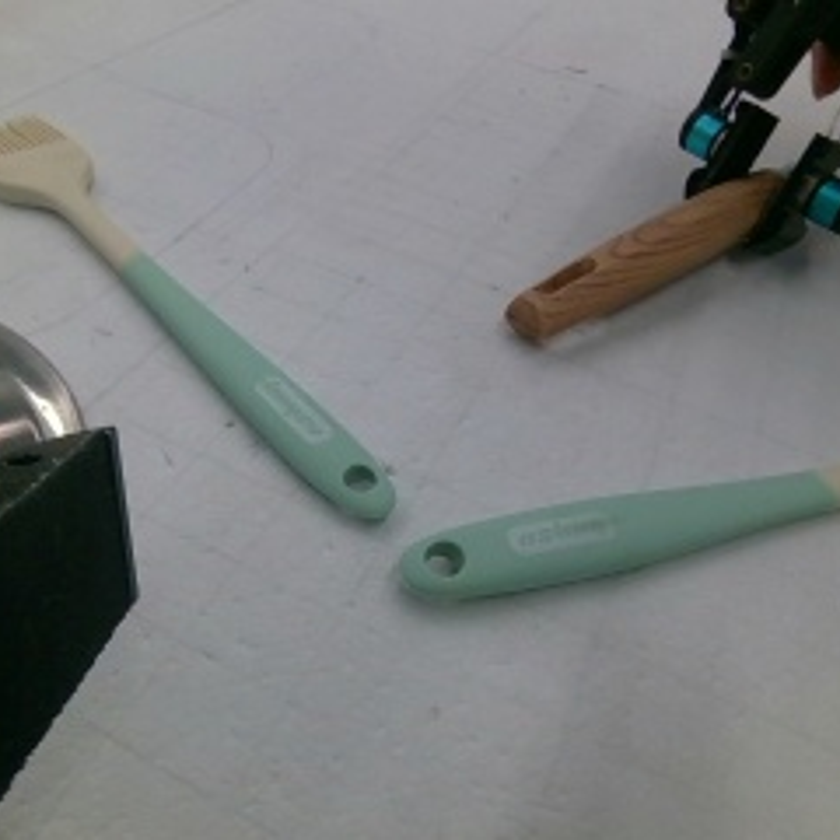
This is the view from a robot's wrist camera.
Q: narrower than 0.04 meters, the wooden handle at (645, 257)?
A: yes
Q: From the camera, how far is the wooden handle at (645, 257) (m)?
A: about 0.229 meters
